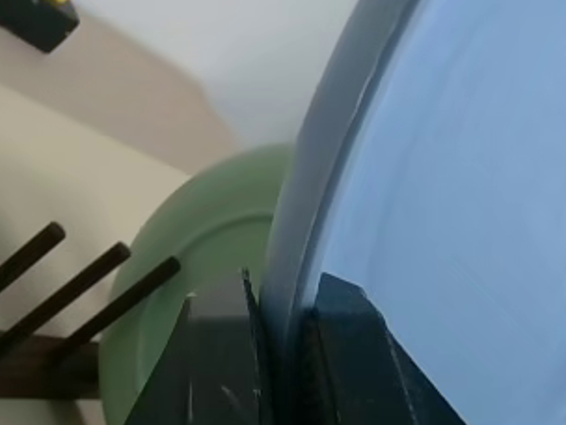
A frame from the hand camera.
Depth-wise, how much farther is the wooden dish rack near x=4, y=388 than point x=371, y=64? Reply in plain English.
It's 22.8 cm deeper.
What distance separates point x=490, y=233 from the camera? Reply in plain English.
15.0 cm from the camera.
camera to point x=86, y=340 distance pls
Reply in plain English.
I'd say 34.0 cm.
What distance separates point x=321, y=338 from the camera? Reply in plain English.
It's roughly 7.8 cm from the lens.
How far does the camera sit from point x=485, y=371? Reply in plain English.
17.3 cm.
Tell me the distance from the viewpoint to point x=215, y=401. Reply in plain English.
The depth is 6.8 cm.
3 cm: is point x=416, y=373 farther than that from the camera?
Yes.
